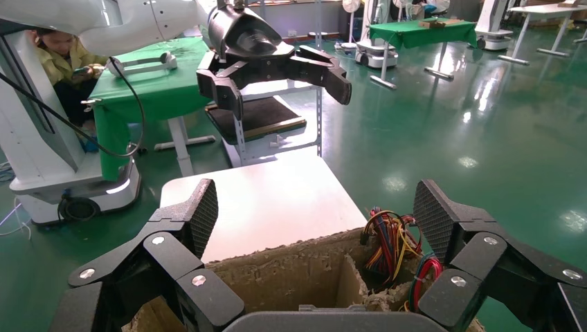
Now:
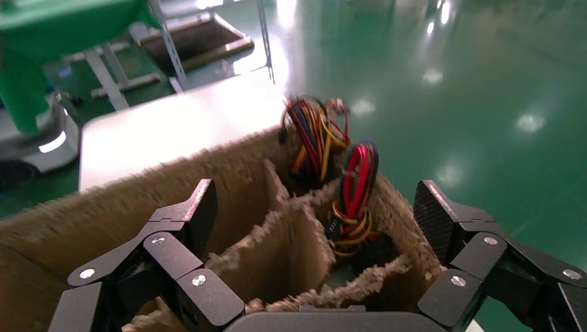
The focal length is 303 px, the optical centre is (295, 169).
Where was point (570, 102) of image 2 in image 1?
out of view
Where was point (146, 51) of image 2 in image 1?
[211, 116]
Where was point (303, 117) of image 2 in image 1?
[384, 227]
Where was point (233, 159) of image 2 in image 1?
[321, 251]
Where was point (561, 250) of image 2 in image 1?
out of view
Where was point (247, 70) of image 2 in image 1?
[298, 144]
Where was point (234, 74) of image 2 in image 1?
[287, 147]
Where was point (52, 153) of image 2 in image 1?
[114, 196]
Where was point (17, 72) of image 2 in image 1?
[115, 131]
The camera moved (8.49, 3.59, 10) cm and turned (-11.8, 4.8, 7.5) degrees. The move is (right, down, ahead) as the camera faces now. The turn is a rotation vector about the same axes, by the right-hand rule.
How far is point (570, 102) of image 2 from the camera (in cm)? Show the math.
Match in image 1: out of view, so can't triangulate
Depth by eye ≈ 178.5 cm
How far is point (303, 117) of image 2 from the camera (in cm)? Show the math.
Match in image 1: (384, 227)
Lens distortion: small
Corrected for the turn = (384, 227) rotated by (11.8, -4.8, -7.5) degrees = (359, 153)
Disparity in x = 359 - 303 = 56 px
Pixels from centre = 359 - 295 = 64 px
Depth = (focal length × move right - pixels from centre × move ahead) / disparity = (303 × 8.49 - 64 × 10) / 56 = (2572.47 - 640) / 56 = 1932.47 / 56 = 34.5 cm
